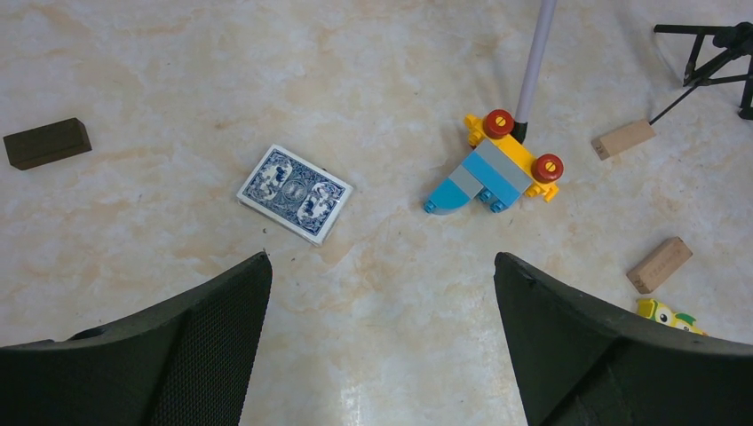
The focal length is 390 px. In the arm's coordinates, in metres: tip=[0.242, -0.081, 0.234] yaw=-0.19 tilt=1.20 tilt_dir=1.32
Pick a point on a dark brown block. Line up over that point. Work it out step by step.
Dark brown block: at (53, 142)
Spot straight below the gripper: (349, 308)
Offset right in the picture ≈ -0.275 m
Offset up in the picture ≈ 0.143 m
Picture right, in the arm's axes = (cos(yaw), sin(yaw)) = (cos(-0.19), sin(-0.19)) = (0.982, -0.189)
Picture up, in the arm's axes = (-sin(yaw), cos(yaw)) = (0.189, 0.982)
Move = offset right × picture right + offset up × picture up = -0.275 × (0.982, -0.189) + 0.143 × (0.189, 0.982) = (-0.243, 0.192) m
Goal = tip + move = (0.242, -0.081) + (-0.243, 0.192) = (-0.001, 0.111) m
Length of the move = √((-0.243)² + 0.192²) = 0.310 m
Lined up before the move (within 0.02 m)? 0.310 ≥ 0.02, so no
